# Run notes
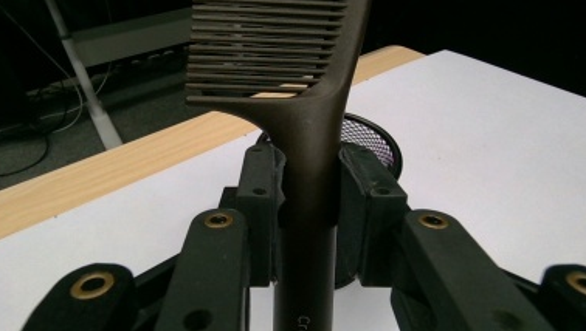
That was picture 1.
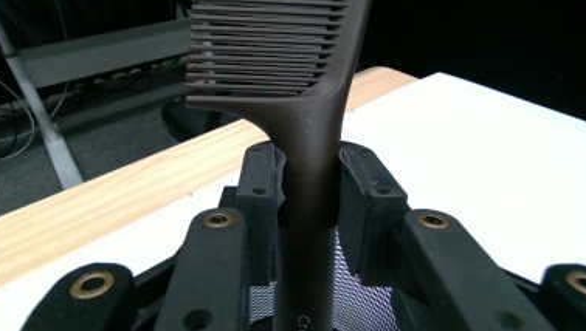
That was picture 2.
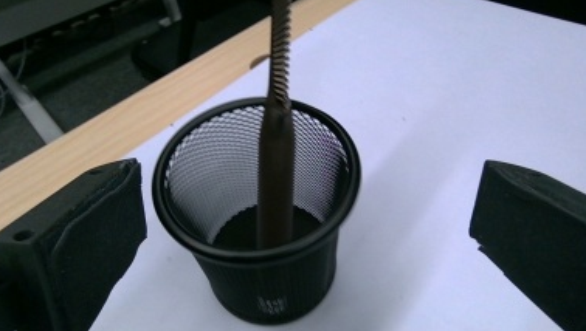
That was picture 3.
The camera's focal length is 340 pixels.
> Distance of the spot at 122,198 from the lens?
8.1 cm
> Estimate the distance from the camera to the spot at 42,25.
127.3 cm
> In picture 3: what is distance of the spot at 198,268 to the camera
21.8 cm
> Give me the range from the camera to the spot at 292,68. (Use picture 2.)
10.0 cm
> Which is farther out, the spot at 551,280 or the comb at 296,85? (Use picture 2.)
the comb at 296,85
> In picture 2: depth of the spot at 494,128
37.7 cm
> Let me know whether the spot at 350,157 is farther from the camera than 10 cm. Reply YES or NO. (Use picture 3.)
YES
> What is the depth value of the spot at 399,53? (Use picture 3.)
36.8 cm
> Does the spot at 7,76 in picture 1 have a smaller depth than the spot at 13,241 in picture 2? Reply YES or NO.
NO
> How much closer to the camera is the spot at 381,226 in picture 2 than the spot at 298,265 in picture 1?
2.0 cm
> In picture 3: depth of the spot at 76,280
6.4 cm
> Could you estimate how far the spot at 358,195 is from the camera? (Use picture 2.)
8.5 cm
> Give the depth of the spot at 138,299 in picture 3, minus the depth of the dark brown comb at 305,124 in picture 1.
10.7 cm
